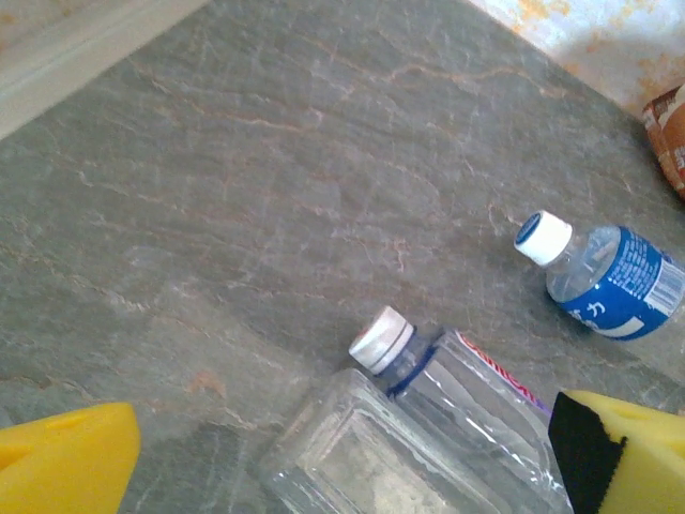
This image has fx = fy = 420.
> Which one is more in the foreground, the spot at pixel x=406, y=85 or the spot at pixel x=118, y=73?
A) the spot at pixel x=118, y=73
B) the spot at pixel x=406, y=85
A
> Compare the depth of the spot at pixel x=203, y=236 and the spot at pixel x=618, y=118; which is closer to the camera?
A) the spot at pixel x=203, y=236
B) the spot at pixel x=618, y=118
A
> Camera distance of the spot at pixel x=404, y=122?
A) 0.494 m
B) 0.324 m
B
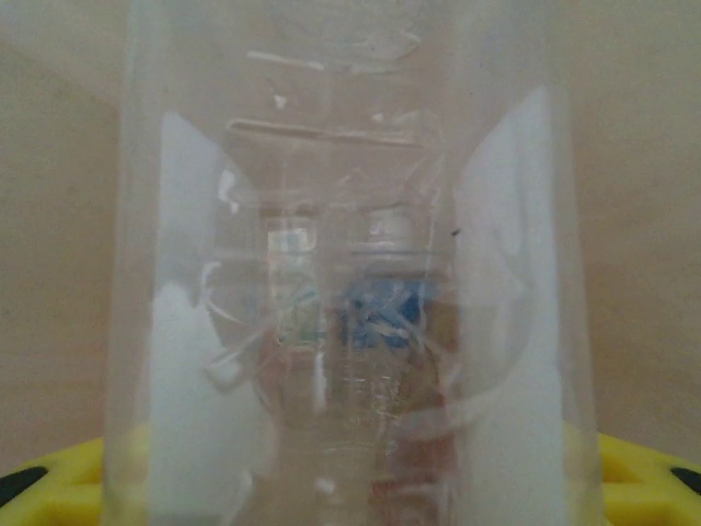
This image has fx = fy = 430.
> Which one is more in the foreground, the spot at pixel x=667, y=479 or the spot at pixel x=69, y=272?
A) the spot at pixel x=667, y=479
B) the spot at pixel x=69, y=272
A
> Compare the depth of the spot at pixel x=612, y=459 and the spot at pixel x=60, y=351; which is closer to the camera?
A) the spot at pixel x=612, y=459
B) the spot at pixel x=60, y=351
A
> Camera distance of the spot at pixel x=66, y=290?
A) 0.063 m
B) 0.096 m
C) 0.147 m
C
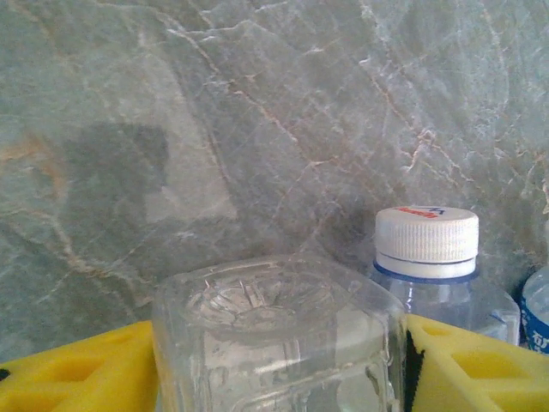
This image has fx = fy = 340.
> Which one is more in the foreground, the spot at pixel x=212, y=308 or the spot at pixel x=272, y=175?
A) the spot at pixel x=272, y=175
B) the spot at pixel x=212, y=308
B
> Compare the depth of the spot at pixel x=39, y=304 and the spot at pixel x=401, y=48; which is closer to the camera?
A) the spot at pixel x=401, y=48
B) the spot at pixel x=39, y=304
B
> Camera distance of the spot at pixel x=187, y=116?
A) 0.105 m
B) 0.383 m
C) 0.731 m
D) 0.201 m
A
